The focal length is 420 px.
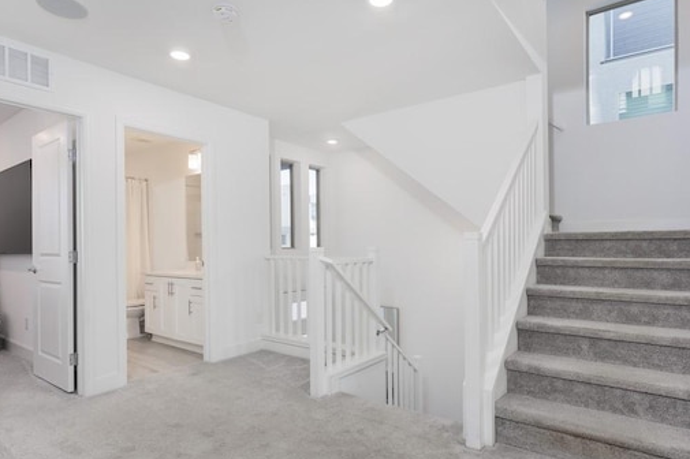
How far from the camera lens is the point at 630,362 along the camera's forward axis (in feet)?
7.63

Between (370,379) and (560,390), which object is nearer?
(560,390)

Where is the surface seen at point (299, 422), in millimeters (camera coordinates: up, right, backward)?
(-1223, -285, -2609)

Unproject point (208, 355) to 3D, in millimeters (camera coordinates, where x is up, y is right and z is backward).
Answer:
(-1236, -1333, -4055)

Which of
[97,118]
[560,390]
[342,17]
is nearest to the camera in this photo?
[560,390]

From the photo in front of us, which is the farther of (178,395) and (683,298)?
(178,395)

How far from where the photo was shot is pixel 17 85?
9.64ft

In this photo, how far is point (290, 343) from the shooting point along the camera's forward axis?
14.0ft

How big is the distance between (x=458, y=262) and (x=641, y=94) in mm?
2424

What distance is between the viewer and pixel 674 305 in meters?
2.41

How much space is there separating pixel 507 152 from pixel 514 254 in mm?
1387

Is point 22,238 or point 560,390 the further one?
point 22,238

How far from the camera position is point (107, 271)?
11.0ft

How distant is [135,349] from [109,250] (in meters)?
1.91

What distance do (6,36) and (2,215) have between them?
2.50m

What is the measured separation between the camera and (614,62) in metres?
4.43

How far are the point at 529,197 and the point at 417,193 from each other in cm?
214

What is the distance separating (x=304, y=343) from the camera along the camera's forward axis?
418cm

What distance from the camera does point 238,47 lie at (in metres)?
3.13

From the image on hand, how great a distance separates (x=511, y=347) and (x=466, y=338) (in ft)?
1.60

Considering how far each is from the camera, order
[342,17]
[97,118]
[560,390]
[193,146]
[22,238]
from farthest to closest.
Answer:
1. [193,146]
2. [22,238]
3. [97,118]
4. [342,17]
5. [560,390]

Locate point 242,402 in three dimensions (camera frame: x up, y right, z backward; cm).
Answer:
(-125, -74, -299)

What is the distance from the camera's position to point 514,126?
3.87m
